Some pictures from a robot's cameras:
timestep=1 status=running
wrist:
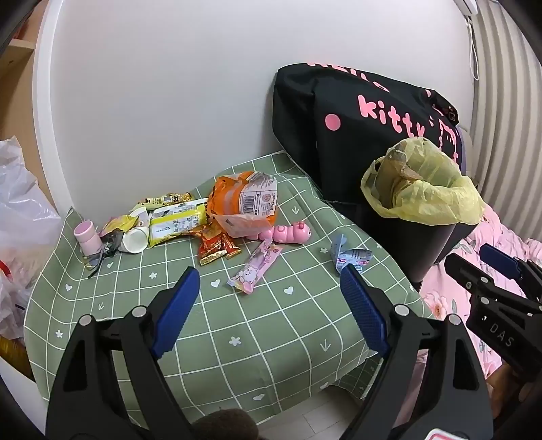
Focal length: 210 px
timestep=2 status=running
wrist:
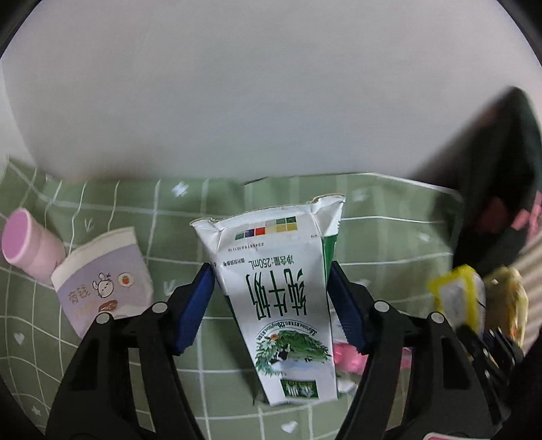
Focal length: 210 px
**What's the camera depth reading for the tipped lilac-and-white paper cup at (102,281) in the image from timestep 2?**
approx. 13.0 centimetres

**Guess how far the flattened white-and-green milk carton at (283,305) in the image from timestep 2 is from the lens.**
approx. 9.9 centimetres

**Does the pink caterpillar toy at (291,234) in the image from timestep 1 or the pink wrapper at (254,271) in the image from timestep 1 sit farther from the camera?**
the pink caterpillar toy

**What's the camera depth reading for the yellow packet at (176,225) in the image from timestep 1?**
approx. 36.3 centimetres

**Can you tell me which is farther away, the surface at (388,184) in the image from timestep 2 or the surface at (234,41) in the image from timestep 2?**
the surface at (388,184) in the image from timestep 2

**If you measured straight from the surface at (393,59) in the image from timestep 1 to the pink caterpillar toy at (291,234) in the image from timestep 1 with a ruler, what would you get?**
approx. 72.4 centimetres

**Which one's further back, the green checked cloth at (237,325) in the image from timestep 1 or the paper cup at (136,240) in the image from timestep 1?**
the paper cup

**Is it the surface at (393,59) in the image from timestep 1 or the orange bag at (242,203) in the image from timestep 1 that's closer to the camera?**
the orange bag at (242,203) in the image from timestep 1

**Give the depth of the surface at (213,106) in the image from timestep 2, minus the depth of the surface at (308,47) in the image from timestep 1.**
-25.6 centimetres

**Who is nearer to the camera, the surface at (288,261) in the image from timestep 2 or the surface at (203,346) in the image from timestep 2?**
the surface at (288,261) in the image from timestep 2

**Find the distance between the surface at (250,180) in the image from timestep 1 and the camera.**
approx. 38.9 centimetres

